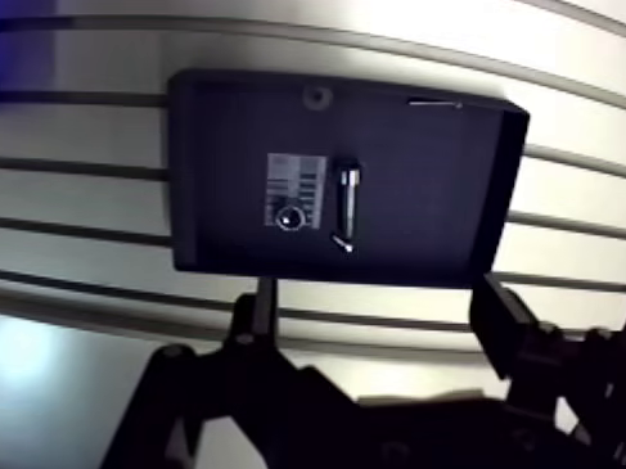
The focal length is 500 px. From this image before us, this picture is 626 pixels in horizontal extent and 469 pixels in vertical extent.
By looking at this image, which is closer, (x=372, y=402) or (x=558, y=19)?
(x=558, y=19)

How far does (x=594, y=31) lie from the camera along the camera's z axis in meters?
0.268

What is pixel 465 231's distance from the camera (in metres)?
0.329

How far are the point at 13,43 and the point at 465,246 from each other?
339mm

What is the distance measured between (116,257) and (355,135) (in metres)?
0.192

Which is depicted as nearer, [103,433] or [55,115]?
[55,115]

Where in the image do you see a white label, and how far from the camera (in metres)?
(292, 188), 0.312 metres

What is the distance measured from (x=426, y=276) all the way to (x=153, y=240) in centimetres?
19.4

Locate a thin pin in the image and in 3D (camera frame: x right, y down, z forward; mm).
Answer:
[432,103], at (72, -79, 285)

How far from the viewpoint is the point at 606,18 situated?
0.269 metres

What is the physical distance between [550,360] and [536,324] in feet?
0.080

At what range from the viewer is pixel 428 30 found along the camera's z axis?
0.891 feet

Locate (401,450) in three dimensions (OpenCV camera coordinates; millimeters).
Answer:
(16, 38, 81)

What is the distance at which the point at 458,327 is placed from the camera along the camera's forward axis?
0.387 metres

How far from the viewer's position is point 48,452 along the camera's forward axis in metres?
0.439

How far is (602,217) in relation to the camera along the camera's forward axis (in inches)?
13.10

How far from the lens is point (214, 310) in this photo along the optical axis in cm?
36.7

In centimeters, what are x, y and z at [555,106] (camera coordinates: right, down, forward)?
(16.3, -8.6, 29.4)

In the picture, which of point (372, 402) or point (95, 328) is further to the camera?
point (372, 402)

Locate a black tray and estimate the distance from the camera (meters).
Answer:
(444, 185), 0.313 meters
